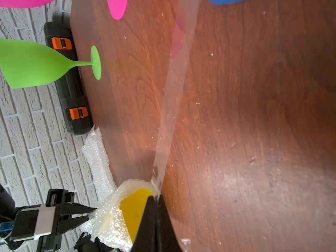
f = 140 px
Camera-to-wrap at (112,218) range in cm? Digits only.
19.0
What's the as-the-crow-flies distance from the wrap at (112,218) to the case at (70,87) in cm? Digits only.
44.8
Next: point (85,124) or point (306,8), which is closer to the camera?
point (306,8)
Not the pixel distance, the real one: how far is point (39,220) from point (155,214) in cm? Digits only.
25.3
